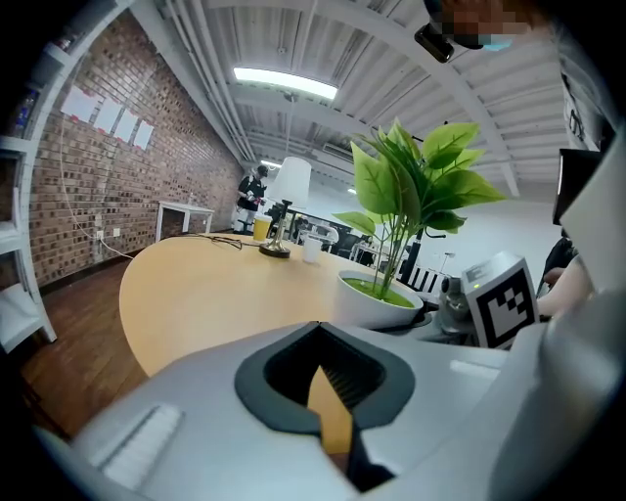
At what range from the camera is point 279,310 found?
22.7 centimetres

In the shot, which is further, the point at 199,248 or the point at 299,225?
the point at 299,225

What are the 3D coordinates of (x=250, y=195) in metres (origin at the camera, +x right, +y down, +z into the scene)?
(-1.109, -0.903, 2.279)

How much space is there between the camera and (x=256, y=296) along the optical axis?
247 millimetres

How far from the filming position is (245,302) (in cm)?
21.8

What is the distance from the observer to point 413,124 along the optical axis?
1676mm

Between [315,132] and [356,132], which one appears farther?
[315,132]

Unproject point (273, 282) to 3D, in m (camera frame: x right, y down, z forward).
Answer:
(-0.099, 0.076, 0.324)

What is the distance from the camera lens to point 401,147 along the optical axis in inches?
5.06

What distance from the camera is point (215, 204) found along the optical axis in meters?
3.30

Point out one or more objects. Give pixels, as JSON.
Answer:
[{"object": "pot", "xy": [377, 298]}]

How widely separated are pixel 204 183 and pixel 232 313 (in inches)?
140.71

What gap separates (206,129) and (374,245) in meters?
4.88

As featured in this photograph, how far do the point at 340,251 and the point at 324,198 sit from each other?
102.66 inches

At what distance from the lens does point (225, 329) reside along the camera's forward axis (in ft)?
0.49

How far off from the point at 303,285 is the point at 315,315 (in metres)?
0.13

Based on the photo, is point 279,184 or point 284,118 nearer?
point 279,184

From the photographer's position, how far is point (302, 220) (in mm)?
5302
